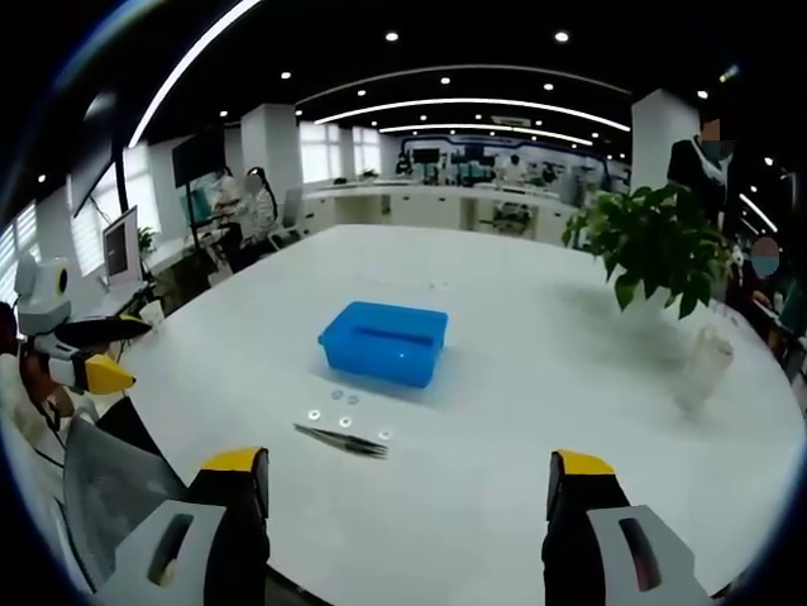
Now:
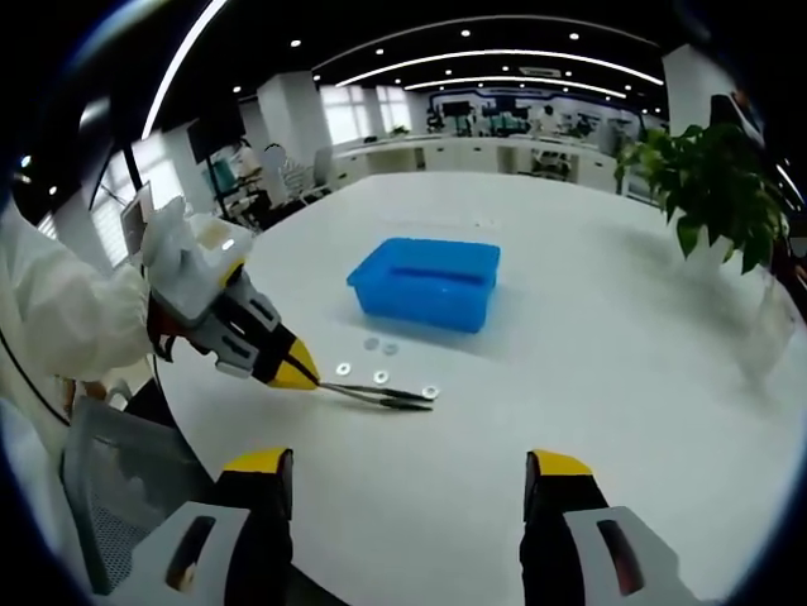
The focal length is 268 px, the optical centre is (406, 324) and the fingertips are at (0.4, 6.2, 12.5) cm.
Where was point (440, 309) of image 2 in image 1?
[395, 367]
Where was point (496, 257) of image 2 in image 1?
[444, 323]
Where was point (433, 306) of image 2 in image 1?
[389, 365]
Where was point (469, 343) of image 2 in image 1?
[420, 397]
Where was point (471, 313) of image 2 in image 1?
[420, 371]
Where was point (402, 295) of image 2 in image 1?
[364, 354]
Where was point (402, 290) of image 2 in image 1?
[364, 350]
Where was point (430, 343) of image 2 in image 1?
[386, 396]
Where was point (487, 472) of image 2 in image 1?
[438, 505]
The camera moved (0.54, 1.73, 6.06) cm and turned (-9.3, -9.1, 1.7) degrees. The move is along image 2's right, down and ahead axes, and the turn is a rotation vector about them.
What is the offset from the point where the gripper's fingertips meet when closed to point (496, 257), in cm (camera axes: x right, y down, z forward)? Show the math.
Match in image 1: (444, 323)
Lens distortion: too large to triangulate
Estimated depth ≈ 30.8 cm
Right of the camera ≈ 10.9 cm
Down from the camera ≈ -8.1 cm
From the fingertips = (right, down, depth) − fingertips = (10.9, -8.1, 30.8) − (0.4, 6.2, 12.5) = (10.5, -14.3, 18.3) cm
Between the fingers? no
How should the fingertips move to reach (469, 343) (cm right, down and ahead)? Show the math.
Match in image 1: (420, 397)
Lens distortion: small
Without the rotation = (420, 397) rotated by (9.3, 9.1, -1.7) degrees = (464, 352)
Disparity in y = 352 − 343 = 9 px, too small to triangulate
Estimated depth ≈ 28.0 cm
Right of the camera ≈ 6.7 cm
Down from the camera ≈ 2.1 cm
From the fingertips = (right, down, depth) − fingertips = (6.7, 2.1, 28.0) − (0.4, 6.2, 12.5) = (6.3, -4.1, 15.5) cm
Between the fingers? no
